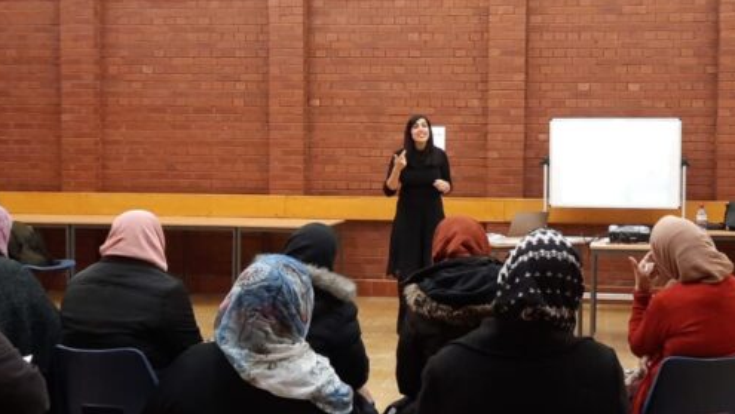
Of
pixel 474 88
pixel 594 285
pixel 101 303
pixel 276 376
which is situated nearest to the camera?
pixel 276 376

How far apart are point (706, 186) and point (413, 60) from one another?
266cm

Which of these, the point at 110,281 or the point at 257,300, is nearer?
the point at 257,300

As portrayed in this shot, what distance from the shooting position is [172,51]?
8783mm

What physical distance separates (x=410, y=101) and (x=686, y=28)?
2370 mm

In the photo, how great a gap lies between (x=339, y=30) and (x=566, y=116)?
2.07 metres

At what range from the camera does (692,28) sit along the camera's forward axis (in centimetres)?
781

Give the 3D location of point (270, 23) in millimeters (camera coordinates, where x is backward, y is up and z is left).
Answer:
(-8436, 1563, 806)

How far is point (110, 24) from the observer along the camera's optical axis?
8.89 m

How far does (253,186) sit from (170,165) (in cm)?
77

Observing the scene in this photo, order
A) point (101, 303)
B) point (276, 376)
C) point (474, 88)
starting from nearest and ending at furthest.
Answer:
point (276, 376) < point (101, 303) < point (474, 88)

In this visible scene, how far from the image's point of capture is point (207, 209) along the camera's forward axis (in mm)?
8770

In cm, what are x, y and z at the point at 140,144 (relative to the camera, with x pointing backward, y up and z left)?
(-892, 55, 198)

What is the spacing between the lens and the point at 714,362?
304 cm

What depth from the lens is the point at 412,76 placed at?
27.3 ft

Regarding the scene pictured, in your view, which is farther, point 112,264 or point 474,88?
point 474,88

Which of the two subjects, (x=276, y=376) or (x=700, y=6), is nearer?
(x=276, y=376)

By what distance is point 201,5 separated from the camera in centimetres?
868

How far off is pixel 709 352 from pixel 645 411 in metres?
0.30

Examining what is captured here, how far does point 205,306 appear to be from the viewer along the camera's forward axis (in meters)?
8.43

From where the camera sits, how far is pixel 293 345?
2.42m

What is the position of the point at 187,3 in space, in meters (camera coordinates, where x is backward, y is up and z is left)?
(-8.71, 1.77, 1.54)

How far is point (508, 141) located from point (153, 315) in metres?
5.27
